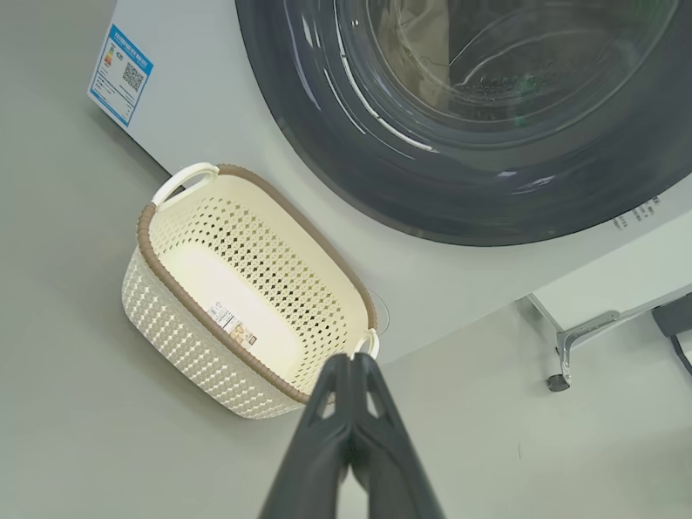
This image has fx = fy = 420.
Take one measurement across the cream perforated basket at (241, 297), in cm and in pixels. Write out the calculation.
Actual size ≈ 24.9 cm
Endpoints: (175, 364), (312, 227)
Size in the image = sqrt((312 - 175)^2 + (364 - 227)^2) = 194 px
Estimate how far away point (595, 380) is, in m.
1.57
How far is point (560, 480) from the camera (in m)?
1.04
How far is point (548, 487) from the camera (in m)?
0.99
